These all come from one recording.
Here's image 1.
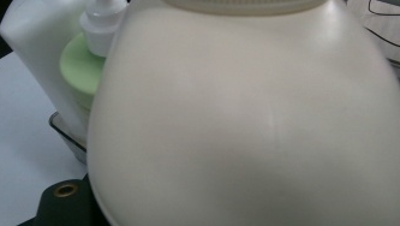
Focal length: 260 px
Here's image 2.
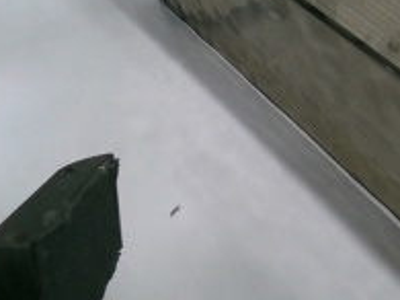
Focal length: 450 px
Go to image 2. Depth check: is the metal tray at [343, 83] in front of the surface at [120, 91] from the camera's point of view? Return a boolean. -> True
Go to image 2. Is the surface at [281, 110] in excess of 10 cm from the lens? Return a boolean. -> True
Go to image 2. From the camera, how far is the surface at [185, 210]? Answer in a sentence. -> I'd estimate 20.7 cm.
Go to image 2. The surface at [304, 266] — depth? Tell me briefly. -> 18.6 cm, roughly.
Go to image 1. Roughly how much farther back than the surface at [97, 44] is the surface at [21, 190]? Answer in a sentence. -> The surface at [21, 190] is 14.6 cm farther back.
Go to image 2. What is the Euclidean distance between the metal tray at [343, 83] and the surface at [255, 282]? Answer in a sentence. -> I get 8.9 cm.
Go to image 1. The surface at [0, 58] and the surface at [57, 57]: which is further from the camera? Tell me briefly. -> Looks like the surface at [0, 58].
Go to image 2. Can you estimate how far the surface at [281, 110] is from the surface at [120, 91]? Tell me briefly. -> roughly 8.9 cm
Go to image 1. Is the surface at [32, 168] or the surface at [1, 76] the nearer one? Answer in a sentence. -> The surface at [32, 168] is closest.
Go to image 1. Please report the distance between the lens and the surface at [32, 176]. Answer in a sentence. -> That's 31.3 cm.
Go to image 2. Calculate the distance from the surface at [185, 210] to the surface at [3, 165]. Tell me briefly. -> Around 9.7 cm, point to point.
